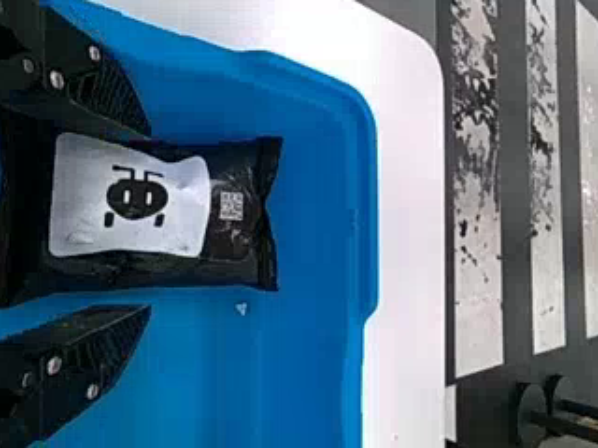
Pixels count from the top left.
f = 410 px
Pixel <498, 25> sits 208 cm from the camera.
Pixel <561, 28> lies at roughly 260 cm from the camera.
Pixel <557, 176> is at a depth of 245 cm.
Pixel <516, 146> sits 213 cm from the camera.
The photo places pixel <445, 19> at a depth of 179 cm.
In the depth comparison of pixel <327, 407> and pixel <524, 277>, the closer one is pixel <327, 407>.
